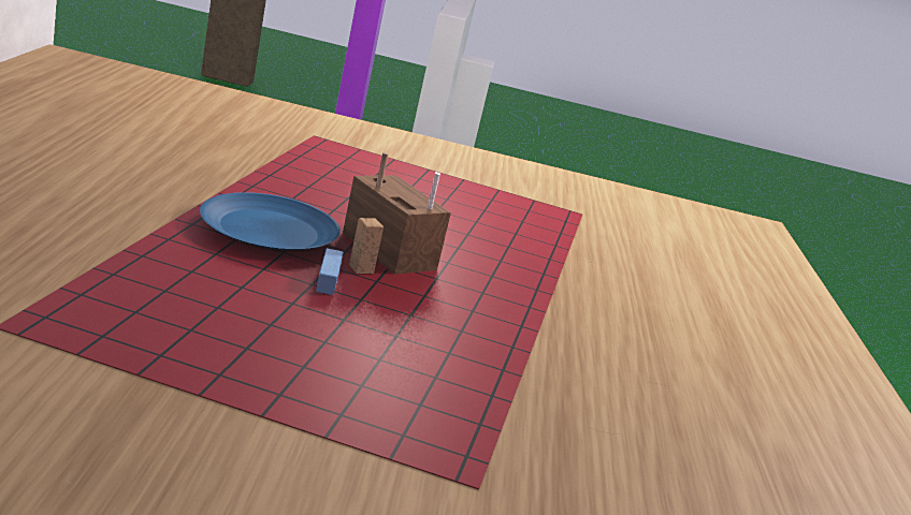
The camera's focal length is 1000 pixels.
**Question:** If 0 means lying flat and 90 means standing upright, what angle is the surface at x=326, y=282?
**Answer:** roughly 90 degrees

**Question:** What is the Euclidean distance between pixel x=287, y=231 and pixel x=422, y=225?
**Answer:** roughly 14.3 cm

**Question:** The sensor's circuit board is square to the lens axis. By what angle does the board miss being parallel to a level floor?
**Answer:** roughly 68 degrees

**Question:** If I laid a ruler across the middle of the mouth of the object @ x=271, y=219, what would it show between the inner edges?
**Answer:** roughly 13.6 cm

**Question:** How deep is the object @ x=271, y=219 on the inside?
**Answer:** roughly 1.0 cm

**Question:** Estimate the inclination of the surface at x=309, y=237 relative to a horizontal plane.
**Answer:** roughly 1 degree

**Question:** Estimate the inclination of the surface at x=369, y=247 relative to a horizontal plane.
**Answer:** roughly 90 degrees

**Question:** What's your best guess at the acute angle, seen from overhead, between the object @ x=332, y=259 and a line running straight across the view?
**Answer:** roughly 89 degrees

